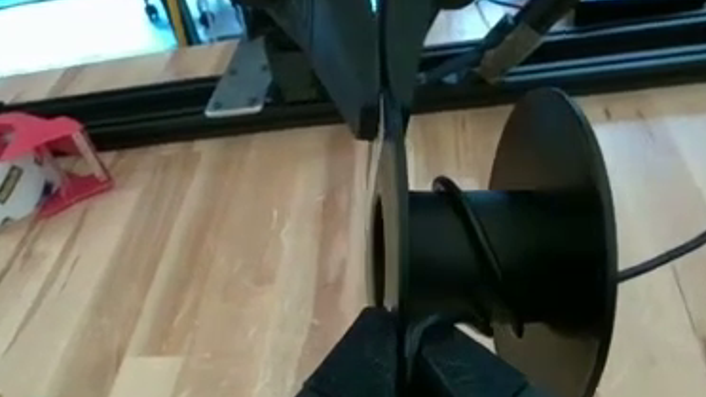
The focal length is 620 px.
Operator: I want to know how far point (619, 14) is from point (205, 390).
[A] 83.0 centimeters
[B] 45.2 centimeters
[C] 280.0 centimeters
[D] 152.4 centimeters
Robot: B
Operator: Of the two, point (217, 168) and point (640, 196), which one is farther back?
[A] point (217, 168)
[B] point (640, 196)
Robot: A
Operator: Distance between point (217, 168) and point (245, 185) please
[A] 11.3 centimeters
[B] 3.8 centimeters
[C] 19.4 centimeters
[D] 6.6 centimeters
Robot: B
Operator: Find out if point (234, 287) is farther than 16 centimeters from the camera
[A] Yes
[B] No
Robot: A
